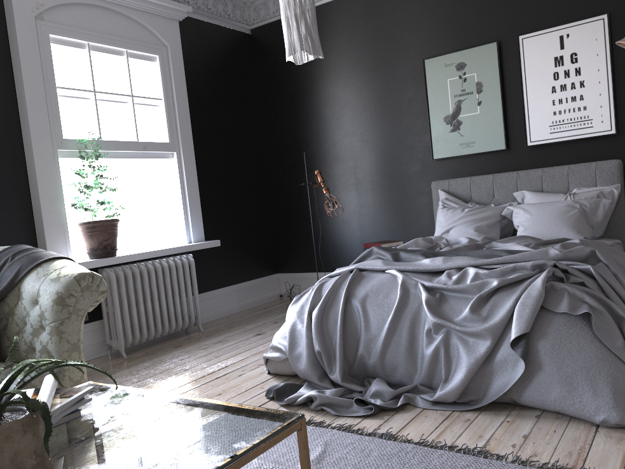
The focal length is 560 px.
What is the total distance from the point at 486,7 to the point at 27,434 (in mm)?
5656

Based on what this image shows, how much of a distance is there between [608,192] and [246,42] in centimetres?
463

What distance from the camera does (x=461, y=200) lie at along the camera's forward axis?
19.1 ft

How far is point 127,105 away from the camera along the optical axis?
558 cm

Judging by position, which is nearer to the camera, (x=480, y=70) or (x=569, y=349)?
(x=569, y=349)

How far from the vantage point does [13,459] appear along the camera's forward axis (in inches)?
51.5

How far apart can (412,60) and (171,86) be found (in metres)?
2.61

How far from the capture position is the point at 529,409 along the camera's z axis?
296 cm

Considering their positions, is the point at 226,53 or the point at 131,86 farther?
the point at 226,53

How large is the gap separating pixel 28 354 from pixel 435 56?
472cm

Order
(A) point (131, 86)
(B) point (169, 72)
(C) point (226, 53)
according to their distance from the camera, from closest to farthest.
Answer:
(A) point (131, 86) → (B) point (169, 72) → (C) point (226, 53)

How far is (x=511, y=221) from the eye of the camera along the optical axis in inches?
216

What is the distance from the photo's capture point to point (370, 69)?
21.1ft

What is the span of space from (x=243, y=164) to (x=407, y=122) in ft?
6.92

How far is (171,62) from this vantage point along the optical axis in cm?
601

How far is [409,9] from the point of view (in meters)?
6.11

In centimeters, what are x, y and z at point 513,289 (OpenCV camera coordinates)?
(112, 31, 315)

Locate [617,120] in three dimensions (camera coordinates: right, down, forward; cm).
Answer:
(275, -102, 512)

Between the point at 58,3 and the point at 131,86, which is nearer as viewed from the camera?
the point at 58,3

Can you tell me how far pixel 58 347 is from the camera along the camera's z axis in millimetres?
3177

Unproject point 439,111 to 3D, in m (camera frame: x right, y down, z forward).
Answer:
(1.34, -1.30, 5.99)

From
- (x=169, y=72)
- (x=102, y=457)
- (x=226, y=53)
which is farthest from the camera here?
(x=226, y=53)

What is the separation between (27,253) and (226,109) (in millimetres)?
3786
